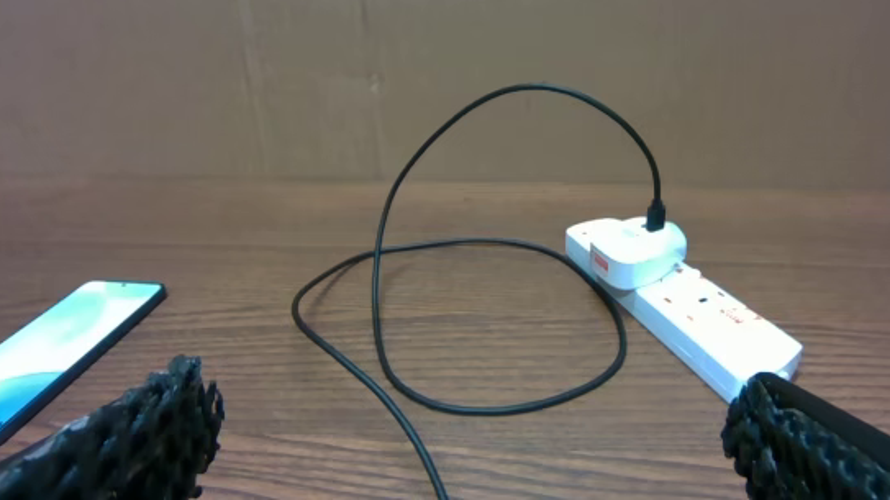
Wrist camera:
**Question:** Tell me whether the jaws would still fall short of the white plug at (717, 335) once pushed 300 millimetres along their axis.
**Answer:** No

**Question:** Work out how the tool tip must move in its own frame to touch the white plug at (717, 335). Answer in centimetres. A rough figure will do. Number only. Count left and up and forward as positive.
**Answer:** -15, -15, 21

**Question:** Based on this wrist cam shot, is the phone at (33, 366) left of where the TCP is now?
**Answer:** Yes

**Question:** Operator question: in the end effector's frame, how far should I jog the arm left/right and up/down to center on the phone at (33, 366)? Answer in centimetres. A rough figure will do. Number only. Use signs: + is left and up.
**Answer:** 31, -18

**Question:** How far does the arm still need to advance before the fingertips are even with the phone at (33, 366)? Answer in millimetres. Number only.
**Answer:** 203

